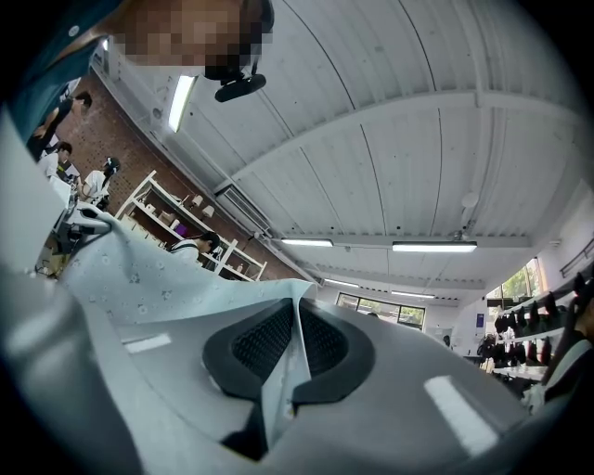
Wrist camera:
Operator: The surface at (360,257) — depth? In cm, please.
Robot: Close to 313 centimeters.
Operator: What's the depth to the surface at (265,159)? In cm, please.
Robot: The surface at (265,159) sits about 159 centimeters away.
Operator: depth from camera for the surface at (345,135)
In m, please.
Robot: Approximately 1.21 meters.
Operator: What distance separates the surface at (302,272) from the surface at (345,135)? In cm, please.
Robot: I get 436 centimeters.
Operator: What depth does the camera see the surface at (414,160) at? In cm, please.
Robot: 107 centimeters, roughly.
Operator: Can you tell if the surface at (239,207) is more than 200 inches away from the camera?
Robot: no
